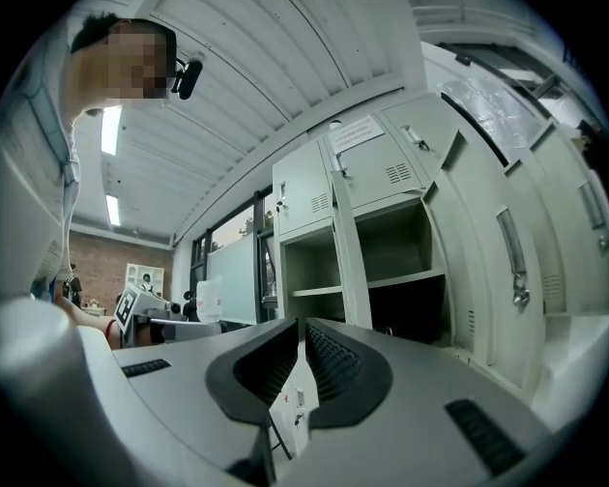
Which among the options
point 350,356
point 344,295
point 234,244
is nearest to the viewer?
point 350,356

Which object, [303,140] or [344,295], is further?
[303,140]

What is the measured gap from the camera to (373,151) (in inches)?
18.22

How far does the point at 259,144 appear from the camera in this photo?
5.325 feet

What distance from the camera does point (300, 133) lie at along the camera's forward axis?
53.30 inches

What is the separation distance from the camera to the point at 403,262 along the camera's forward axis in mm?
652

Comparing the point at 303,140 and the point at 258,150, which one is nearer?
the point at 303,140

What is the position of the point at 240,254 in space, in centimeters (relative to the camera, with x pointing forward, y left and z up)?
(212.7, 98.6, -16.9)

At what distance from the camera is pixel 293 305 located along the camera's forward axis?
58.0 centimetres

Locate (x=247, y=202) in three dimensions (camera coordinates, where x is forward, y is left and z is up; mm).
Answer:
(2263, 926, 678)

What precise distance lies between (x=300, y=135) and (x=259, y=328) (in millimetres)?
1786

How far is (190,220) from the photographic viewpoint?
9.105 feet

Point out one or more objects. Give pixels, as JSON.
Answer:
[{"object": "door handle", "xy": [513, 258]}]

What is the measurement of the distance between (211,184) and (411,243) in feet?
8.958

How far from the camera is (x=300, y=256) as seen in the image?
28.31 inches

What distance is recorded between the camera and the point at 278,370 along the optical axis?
0.078 metres

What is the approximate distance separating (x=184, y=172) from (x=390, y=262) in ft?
8.966

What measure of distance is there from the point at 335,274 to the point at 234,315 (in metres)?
1.861
